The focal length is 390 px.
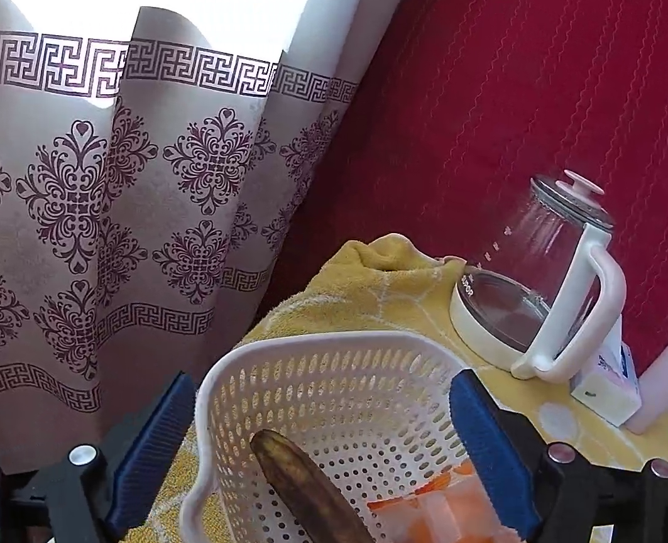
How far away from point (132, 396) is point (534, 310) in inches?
27.30

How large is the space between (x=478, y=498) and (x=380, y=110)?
81.9 cm

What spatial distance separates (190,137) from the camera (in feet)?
1.505

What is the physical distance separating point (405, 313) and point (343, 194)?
1.767ft

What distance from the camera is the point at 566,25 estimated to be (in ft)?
2.026

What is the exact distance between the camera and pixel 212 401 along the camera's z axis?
159 millimetres

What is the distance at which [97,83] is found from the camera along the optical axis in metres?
0.242

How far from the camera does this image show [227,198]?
52.7 cm

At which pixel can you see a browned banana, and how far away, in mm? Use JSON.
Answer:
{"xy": [323, 516], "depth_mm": 161}

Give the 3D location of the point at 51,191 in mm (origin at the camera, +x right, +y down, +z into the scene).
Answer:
(-253, -73, 274)

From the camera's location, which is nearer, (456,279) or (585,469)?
(585,469)

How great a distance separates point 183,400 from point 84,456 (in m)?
0.037

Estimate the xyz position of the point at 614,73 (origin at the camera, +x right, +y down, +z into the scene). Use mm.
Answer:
(622, -435, 597)

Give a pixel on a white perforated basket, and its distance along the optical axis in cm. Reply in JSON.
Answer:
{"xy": [323, 359], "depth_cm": 21.6}

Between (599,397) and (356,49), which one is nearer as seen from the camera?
(599,397)

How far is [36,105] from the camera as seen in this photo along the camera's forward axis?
0.233 m

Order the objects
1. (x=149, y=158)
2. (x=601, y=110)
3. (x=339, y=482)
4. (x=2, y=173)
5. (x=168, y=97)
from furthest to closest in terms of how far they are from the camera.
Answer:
(x=601, y=110) > (x=149, y=158) > (x=168, y=97) > (x=2, y=173) > (x=339, y=482)

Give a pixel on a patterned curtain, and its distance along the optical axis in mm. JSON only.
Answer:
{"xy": [9, 208], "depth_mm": 276}

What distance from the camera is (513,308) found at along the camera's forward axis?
0.366 metres

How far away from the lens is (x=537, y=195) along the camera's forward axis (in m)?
0.340
